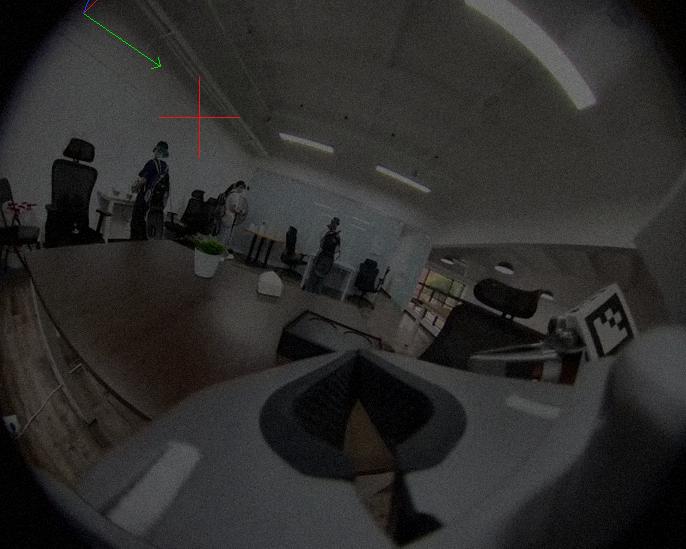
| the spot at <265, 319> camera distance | 0.49 m |
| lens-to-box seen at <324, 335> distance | 0.40 m |
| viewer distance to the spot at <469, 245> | 3.06 m |
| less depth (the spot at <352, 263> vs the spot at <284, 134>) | The spot at <284, 134> |
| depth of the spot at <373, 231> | 4.25 m |
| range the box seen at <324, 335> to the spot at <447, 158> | 4.30 m |
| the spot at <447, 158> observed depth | 2.86 m |
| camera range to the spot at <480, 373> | 0.14 m |
